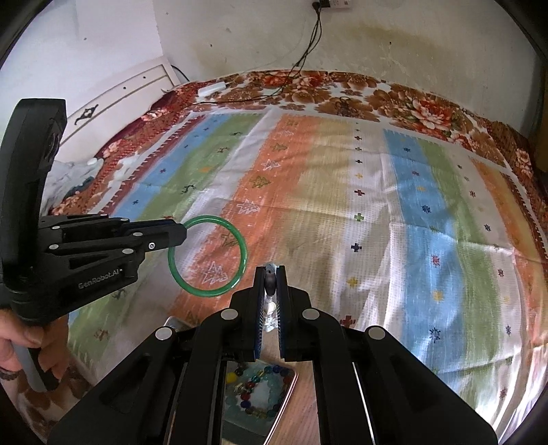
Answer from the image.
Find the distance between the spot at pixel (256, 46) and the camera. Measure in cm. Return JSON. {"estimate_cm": 74.0}
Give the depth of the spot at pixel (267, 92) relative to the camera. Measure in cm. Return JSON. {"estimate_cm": 75.0}
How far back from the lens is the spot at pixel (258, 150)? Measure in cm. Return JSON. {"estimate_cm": 48.9}
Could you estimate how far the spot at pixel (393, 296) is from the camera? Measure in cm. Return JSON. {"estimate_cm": 23.7}
